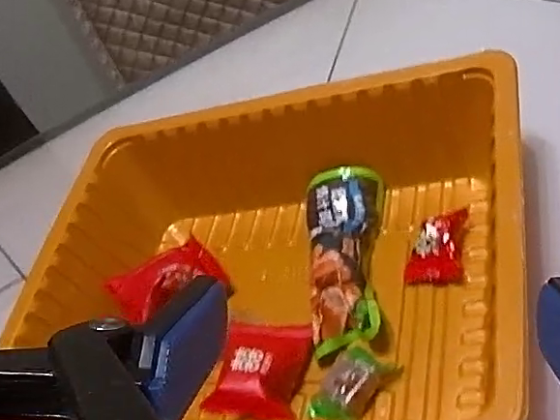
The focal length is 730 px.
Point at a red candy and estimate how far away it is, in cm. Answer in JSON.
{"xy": [434, 261], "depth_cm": 36.0}
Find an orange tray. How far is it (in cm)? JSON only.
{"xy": [225, 174], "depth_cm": 44.3}
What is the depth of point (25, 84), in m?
1.438
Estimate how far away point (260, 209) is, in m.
0.450
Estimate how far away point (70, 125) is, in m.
0.625
